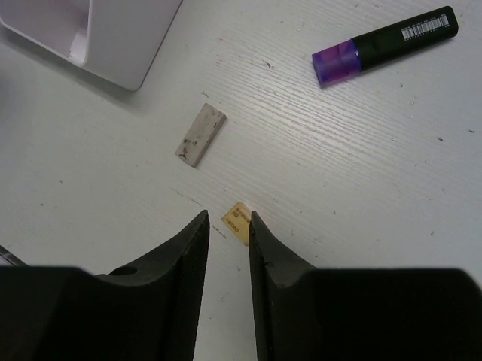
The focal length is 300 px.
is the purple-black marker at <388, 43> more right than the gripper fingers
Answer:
yes
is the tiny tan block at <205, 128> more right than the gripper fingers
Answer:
no
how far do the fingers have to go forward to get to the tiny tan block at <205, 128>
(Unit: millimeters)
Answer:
120 mm
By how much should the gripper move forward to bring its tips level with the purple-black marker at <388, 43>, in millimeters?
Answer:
144 mm
